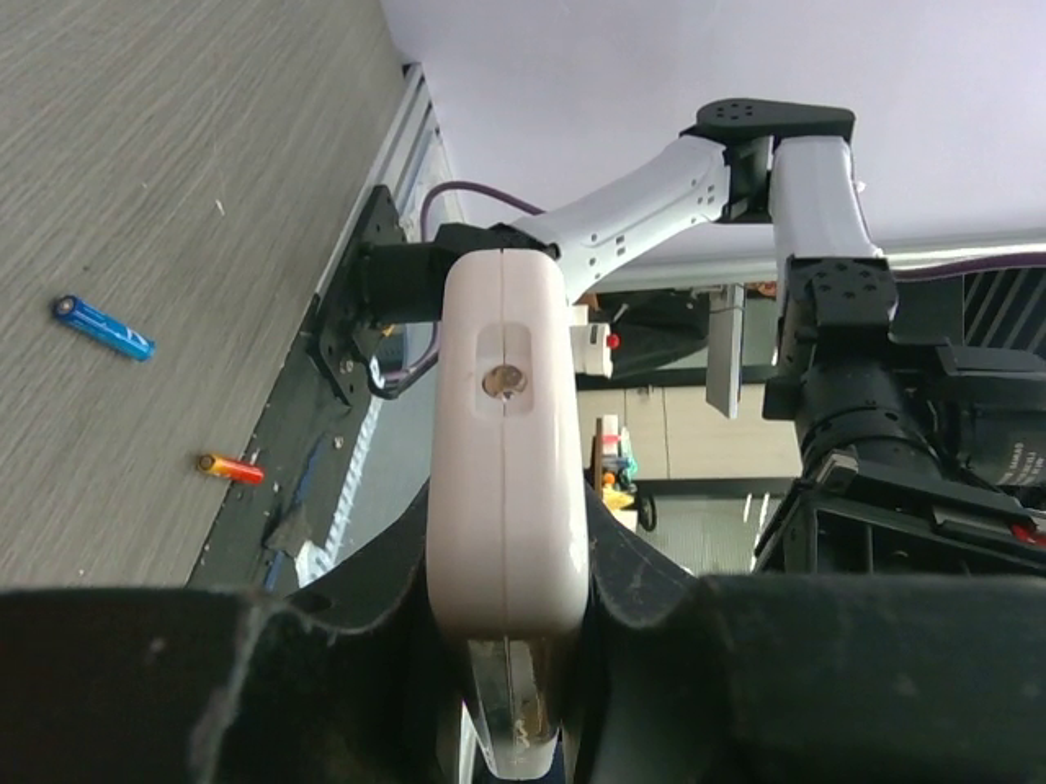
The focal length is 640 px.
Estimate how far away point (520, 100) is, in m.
0.70
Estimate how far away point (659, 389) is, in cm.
437.5
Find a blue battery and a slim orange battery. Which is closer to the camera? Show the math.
Blue battery: pixel (74, 311), depth ≈ 24.0 cm
Slim orange battery: pixel (213, 464), depth ≈ 31.4 cm
Comparison: 24.0 < 31.4
Closer to the camera: blue battery
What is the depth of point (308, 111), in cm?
43.8
